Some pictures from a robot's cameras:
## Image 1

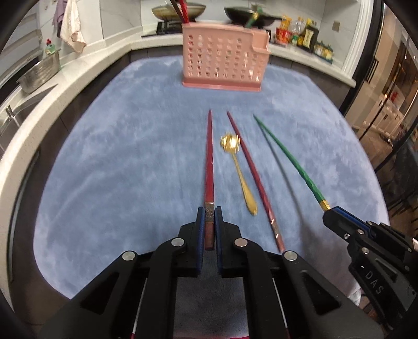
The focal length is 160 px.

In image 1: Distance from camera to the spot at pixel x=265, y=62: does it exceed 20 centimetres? yep
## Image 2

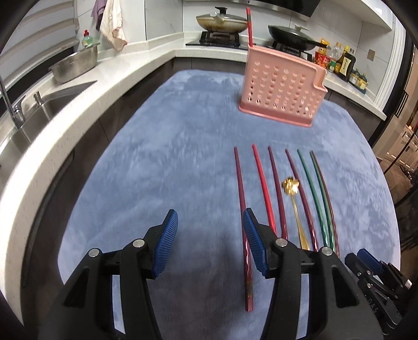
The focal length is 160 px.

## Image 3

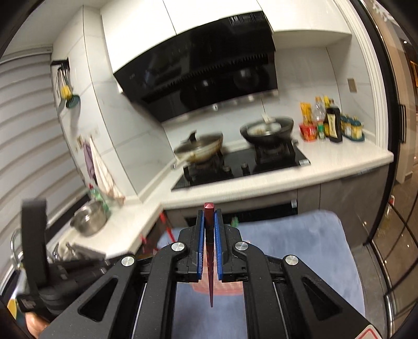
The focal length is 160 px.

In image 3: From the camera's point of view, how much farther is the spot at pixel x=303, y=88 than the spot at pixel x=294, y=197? 22.5 centimetres
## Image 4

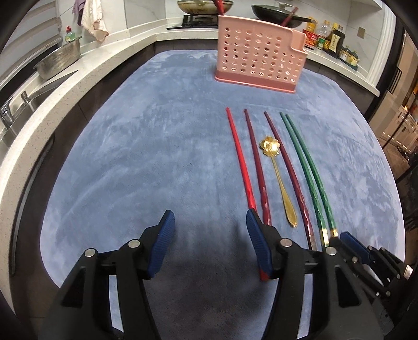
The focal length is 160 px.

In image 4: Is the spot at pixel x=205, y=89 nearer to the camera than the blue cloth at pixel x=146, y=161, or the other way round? the blue cloth at pixel x=146, y=161
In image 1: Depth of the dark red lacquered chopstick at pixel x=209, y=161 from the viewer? 20.8 centimetres
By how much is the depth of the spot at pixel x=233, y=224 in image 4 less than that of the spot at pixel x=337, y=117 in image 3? 51.9 centimetres
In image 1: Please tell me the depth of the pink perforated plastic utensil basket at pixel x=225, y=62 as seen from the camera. 27.4 centimetres
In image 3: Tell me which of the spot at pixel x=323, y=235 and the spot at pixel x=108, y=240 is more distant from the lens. the spot at pixel x=108, y=240
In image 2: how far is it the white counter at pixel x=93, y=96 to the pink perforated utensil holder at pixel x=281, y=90 39.5 centimetres
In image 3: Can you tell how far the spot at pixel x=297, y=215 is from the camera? 70.2 centimetres
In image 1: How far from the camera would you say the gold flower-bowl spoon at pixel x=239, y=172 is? 20.7 centimetres
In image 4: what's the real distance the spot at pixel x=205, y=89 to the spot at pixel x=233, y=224 24.3 centimetres
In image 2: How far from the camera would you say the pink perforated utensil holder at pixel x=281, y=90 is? 26.9 centimetres
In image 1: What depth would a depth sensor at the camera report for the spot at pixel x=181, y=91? 30.9 centimetres
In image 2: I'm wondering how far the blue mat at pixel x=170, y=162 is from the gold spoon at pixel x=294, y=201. 19.4 centimetres
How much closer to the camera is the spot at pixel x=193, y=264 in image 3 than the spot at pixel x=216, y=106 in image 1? 21.1 centimetres
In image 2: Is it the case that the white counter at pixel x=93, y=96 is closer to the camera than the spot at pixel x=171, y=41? yep
